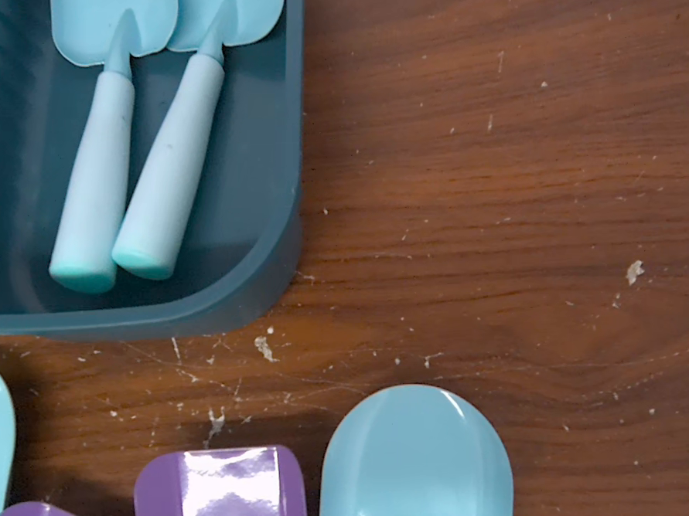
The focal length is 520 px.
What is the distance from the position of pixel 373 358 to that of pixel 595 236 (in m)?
0.110

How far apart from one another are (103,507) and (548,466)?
190 mm

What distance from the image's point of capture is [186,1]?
0.943ft

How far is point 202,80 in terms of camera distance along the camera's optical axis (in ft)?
0.863

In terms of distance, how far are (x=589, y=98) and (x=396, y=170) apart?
9.5cm

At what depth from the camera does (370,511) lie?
19.5 cm

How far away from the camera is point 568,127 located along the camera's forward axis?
0.852 feet

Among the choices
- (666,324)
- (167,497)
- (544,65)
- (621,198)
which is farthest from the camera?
(544,65)

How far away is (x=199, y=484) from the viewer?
0.640ft

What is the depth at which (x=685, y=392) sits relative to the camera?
0.700ft

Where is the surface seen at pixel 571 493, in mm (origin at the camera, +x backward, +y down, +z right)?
(-202, 88, 90)

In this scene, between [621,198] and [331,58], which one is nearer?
[621,198]

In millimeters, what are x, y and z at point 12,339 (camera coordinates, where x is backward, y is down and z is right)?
(-244, 38, -163)

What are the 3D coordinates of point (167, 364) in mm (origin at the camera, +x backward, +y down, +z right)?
(-234, 47, -82)

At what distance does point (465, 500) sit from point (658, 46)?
220 mm

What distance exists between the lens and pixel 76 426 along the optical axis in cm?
22.6

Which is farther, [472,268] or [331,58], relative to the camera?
[331,58]

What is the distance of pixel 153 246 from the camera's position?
227mm

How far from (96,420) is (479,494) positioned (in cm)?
16.9

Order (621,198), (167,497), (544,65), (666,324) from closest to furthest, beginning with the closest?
(167,497), (666,324), (621,198), (544,65)

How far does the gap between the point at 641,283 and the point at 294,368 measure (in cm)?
15.3

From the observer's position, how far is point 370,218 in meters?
0.251

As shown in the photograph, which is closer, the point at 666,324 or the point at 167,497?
the point at 167,497
